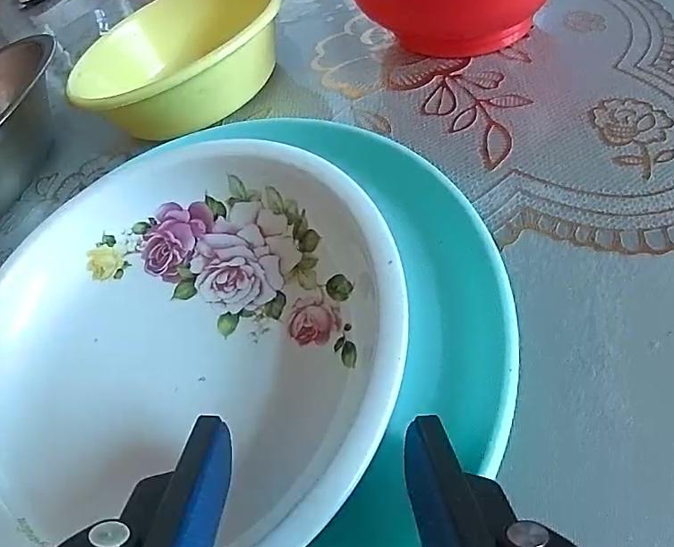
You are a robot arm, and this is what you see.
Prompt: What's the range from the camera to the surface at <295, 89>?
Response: ~9.7 in

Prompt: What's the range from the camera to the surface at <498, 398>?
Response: ~4.7 in

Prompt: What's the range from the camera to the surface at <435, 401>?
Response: ~5.0 in

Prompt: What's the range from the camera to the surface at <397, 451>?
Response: ~4.8 in

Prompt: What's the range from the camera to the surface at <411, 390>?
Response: ~5.1 in

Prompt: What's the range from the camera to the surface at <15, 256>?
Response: ~6.9 in

